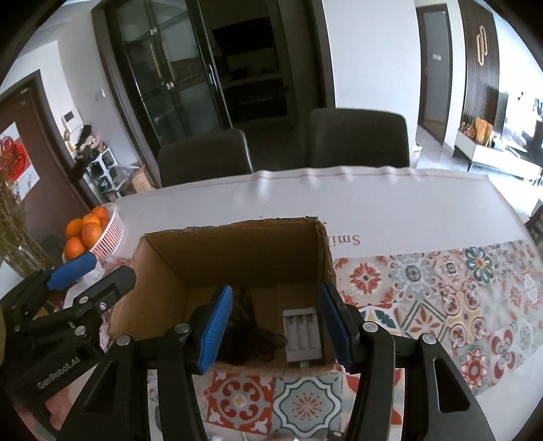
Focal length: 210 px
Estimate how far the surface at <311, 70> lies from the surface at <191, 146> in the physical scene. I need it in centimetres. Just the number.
106.6
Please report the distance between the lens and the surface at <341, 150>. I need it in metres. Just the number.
0.656
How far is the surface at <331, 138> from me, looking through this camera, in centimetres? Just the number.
64.8
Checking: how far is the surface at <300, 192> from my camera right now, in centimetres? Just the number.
49.1
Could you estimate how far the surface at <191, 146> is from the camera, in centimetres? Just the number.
60.9
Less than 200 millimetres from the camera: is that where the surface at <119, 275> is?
Yes.
